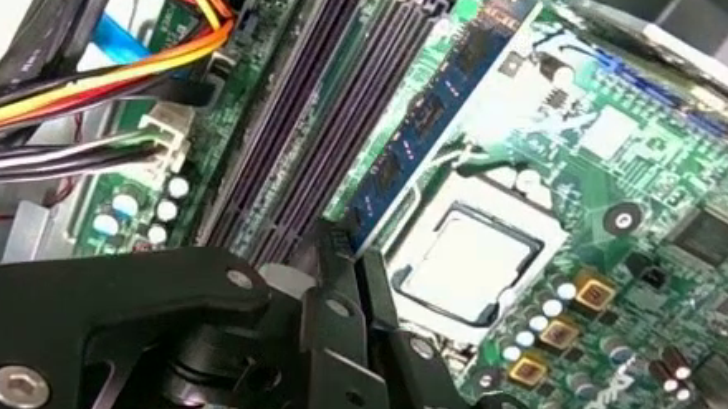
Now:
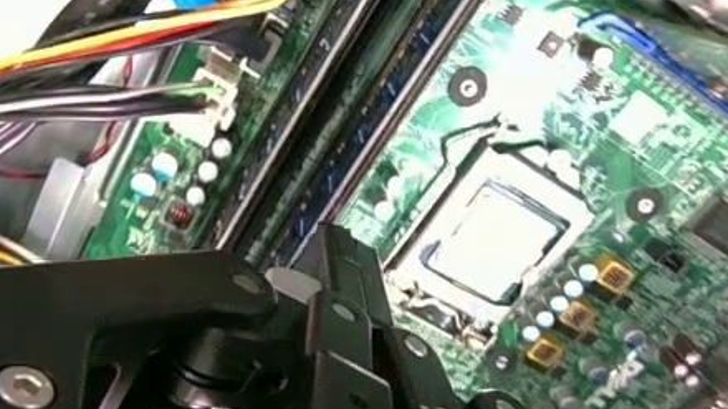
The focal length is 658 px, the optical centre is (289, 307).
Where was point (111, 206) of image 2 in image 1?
[80, 244]
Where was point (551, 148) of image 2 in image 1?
[520, 168]
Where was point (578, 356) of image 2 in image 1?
[565, 372]
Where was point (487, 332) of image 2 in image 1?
[467, 352]
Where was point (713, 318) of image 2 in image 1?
[704, 330]
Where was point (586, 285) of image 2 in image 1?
[566, 303]
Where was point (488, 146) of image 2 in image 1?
[453, 170]
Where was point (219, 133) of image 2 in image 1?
[172, 175]
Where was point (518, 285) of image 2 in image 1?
[495, 306]
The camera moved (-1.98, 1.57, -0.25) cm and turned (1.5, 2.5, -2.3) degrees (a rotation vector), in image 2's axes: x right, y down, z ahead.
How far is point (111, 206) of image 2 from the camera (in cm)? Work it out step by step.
Same point in image 1: (80, 244)
Lens distortion: small
Corrected for the turn = (80, 244) rotated by (-1.5, -2.5, 2.3) degrees = (51, 252)
Parallax in x = 51 − 111 = -60 px
Pixels from centre = 51 − 289 = -238 px
Depth = (focal length × move right − pixels from centre × move ahead) / parallax = (658 × (-1.98) − (-238) × (-0.25)) / (-60) = (-1302.84 − 59.5) / (-60) = -1362.34 / (-60) = 22.7 cm
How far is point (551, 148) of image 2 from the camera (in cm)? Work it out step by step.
Same point in image 1: (520, 168)
Lens distortion: small
Corrected for the turn = (520, 168) rotated by (-1.5, -2.5, 2.3) degrees = (492, 196)
Parallax in x = 492 − 551 = -59 px
Pixels from centre = 492 − 289 = 203 px
Depth = (focal length × move right − pixels from centre × move ahead) / parallax = (658 × (-1.98) − 203 × (-0.25)) / (-59) = (-1302.84 − (-50.75)) / (-59) = -1252.09 / (-59) = 21.2 cm
